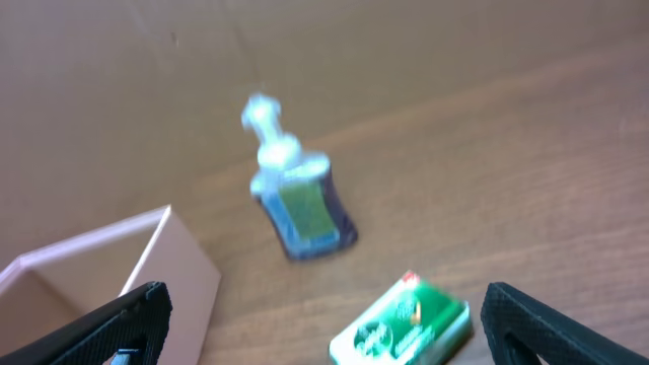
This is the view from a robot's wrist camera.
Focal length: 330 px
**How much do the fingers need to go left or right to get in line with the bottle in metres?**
left: 0.029

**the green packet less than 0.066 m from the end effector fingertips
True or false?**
false

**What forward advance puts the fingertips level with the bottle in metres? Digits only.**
0.201

